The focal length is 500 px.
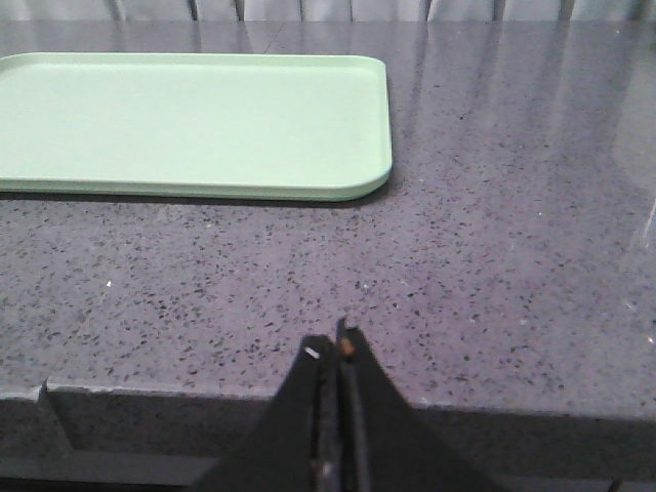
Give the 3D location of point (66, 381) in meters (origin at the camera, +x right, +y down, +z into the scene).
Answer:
(-0.092, 0.053, 0.182)

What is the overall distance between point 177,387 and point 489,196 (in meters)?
0.20

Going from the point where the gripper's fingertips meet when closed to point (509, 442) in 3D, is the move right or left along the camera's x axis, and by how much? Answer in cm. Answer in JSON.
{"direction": "right", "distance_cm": 6.1}

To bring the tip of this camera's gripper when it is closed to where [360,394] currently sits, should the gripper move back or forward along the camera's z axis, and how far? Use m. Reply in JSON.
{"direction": "back", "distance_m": 0.031}

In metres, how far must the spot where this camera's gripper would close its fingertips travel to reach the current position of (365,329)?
0.09

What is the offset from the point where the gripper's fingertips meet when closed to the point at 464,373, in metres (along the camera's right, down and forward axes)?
(0.047, 0.018, 0.065)

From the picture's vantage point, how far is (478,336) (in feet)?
0.64

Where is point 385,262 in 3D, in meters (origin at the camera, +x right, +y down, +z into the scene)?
(0.029, 0.013, 0.237)

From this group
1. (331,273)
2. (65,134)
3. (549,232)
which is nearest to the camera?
(331,273)

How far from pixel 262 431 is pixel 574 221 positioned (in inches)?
9.31

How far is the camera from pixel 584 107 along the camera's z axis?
0.40 m

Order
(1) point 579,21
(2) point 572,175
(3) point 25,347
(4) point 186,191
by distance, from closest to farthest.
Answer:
(3) point 25,347 < (4) point 186,191 < (2) point 572,175 < (1) point 579,21

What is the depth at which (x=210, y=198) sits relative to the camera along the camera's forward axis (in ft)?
0.95

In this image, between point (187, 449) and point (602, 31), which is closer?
point (187, 449)

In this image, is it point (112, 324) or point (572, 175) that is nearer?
point (112, 324)

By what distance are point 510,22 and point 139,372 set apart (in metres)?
0.66

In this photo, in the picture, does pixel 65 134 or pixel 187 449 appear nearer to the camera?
pixel 187 449

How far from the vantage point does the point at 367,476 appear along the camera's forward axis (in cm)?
6.3

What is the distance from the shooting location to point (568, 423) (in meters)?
0.17

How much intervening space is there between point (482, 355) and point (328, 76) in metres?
0.35

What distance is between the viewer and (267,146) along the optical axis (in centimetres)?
34.4

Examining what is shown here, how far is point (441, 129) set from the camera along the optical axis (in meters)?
0.37

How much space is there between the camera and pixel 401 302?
0.700 ft

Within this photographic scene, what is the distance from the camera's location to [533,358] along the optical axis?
0.19 m

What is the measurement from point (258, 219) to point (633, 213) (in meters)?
0.20

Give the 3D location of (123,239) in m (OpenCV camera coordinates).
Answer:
(-0.102, 0.003, 0.256)

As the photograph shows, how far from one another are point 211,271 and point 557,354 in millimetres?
148
